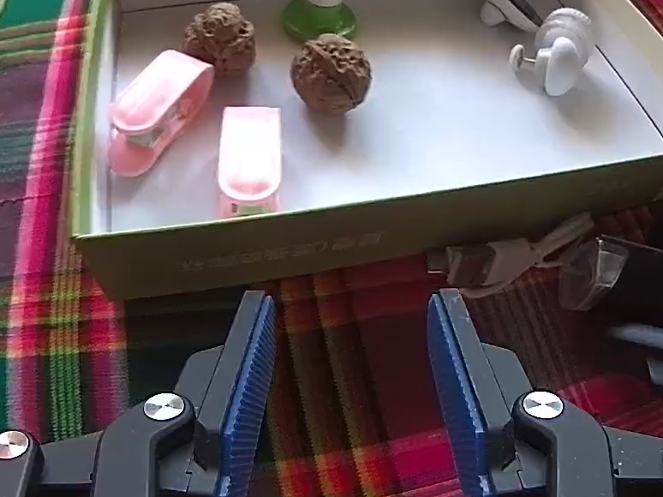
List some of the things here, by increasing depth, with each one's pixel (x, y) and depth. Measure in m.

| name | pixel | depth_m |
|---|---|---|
| pink plastic clip | [249, 165] | 0.146 |
| pink plastic clip | [166, 95] | 0.160 |
| brown walnut | [331, 74] | 0.181 |
| brown walnut | [219, 35] | 0.181 |
| white cable clip | [564, 42] | 0.206 |

